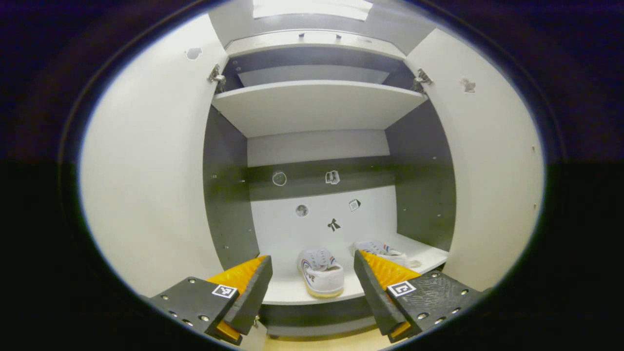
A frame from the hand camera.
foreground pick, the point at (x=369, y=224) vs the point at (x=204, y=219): the point at (x=204, y=219)
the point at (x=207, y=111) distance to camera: 21.7 cm
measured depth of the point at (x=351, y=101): 33.8 cm
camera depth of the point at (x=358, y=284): 25.3 cm
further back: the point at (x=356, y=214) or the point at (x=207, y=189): the point at (x=356, y=214)
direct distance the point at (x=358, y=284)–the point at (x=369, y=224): 29.6 cm
